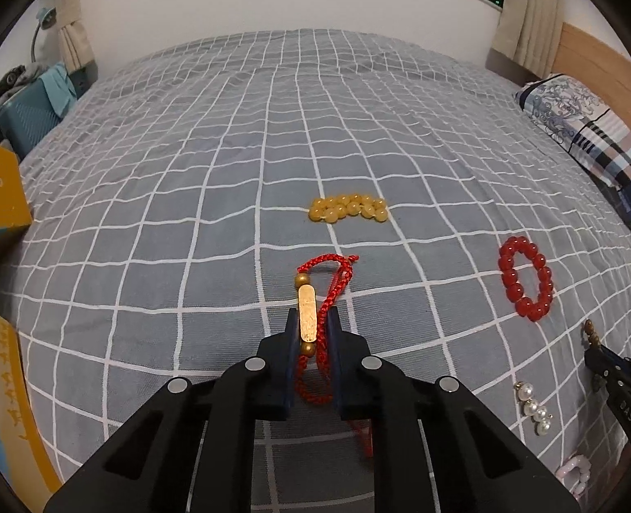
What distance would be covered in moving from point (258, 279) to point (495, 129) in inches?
21.55

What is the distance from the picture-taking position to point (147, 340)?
0.373ft

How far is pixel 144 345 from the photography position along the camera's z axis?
112mm

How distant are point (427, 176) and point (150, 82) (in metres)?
0.758

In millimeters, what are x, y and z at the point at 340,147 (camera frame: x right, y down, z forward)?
(26, -113, 243)

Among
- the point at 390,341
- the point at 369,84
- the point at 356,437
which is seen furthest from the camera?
the point at 369,84

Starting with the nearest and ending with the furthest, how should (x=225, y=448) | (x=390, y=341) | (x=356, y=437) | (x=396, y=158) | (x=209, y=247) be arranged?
(x=225, y=448) < (x=356, y=437) < (x=390, y=341) < (x=209, y=247) < (x=396, y=158)

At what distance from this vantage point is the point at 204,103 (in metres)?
0.345

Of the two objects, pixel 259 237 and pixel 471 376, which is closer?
pixel 471 376

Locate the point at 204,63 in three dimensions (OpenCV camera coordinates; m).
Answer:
(-0.311, -0.545, 0.501)

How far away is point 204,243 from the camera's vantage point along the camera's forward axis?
157mm

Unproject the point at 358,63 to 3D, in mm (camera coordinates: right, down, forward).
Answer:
(114, -510, 514)

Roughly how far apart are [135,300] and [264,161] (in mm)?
162

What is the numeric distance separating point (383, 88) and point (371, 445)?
567 millimetres

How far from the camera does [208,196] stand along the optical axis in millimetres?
186

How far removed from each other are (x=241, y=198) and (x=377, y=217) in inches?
4.09

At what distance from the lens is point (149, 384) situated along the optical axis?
0.100 metres

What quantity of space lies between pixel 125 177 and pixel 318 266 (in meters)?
0.232

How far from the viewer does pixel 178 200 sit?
0.181 m

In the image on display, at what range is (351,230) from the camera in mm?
169

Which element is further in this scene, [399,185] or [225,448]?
[399,185]

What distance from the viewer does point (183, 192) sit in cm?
18.8

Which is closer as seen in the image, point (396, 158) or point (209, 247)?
point (209, 247)
